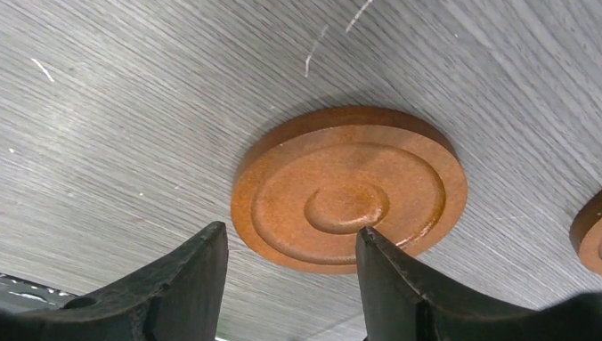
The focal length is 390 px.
Operator: Checking: how far is the surface at [153, 241] from my camera right now? Measure in meters.
Robot: 0.218 m from the camera.
Operator: does the camera sit more than 0.12 m from the surface at [405, 154]
True or false?
Robot: True
Operator: I'd like the distance from the camera to the surface at [234, 60]. Measure in meters.
Robot: I'd say 0.137 m.
Operator: For this image, determine the depth of the surface at [554, 282]. Measure in meters.
Robot: Around 0.257 m.
Operator: Which one is more distant from the lens: the surface at [120, 239] or the surface at [239, 295]?
Robot: the surface at [239, 295]
Operator: please estimate depth for the surface at [163, 336]
Measure in meters.
Robot: 0.078 m from the camera.
